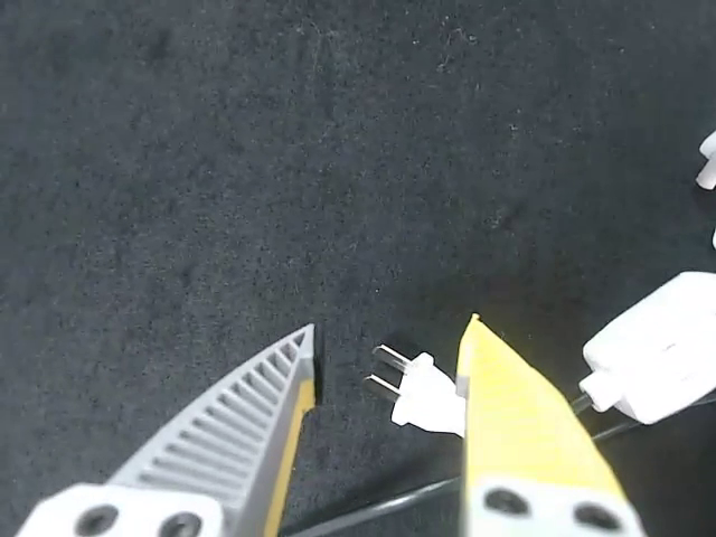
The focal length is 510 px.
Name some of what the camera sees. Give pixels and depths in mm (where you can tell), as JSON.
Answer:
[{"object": "white socket block", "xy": [660, 348], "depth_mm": 160}, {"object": "dark cord", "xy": [369, 507]}, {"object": "black counter", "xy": [169, 168], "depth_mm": 186}, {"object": "small two-prong plug", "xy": [424, 394], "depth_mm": 168}]

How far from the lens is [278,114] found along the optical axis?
185mm

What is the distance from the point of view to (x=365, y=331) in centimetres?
18.0

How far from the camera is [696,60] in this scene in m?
0.182

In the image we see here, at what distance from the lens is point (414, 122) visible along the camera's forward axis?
183mm

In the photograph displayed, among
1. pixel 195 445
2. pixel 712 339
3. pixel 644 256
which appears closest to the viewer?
pixel 195 445

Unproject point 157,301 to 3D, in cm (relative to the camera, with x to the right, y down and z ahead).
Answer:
(-6.8, 1.4, 18.4)

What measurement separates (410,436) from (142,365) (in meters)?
0.098

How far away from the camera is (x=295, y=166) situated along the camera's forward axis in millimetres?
184

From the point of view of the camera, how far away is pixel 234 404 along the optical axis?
0.330 feet

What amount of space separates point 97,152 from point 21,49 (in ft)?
0.164

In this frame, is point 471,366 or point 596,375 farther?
point 596,375

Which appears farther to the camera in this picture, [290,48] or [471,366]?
[290,48]

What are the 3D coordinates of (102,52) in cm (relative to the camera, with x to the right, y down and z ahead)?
(-9.0, -7.8, 18.9)

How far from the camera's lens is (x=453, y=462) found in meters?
0.178

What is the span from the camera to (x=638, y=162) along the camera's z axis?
0.593 feet

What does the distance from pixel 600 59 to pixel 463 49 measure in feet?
0.160

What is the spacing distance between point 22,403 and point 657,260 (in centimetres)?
23.2
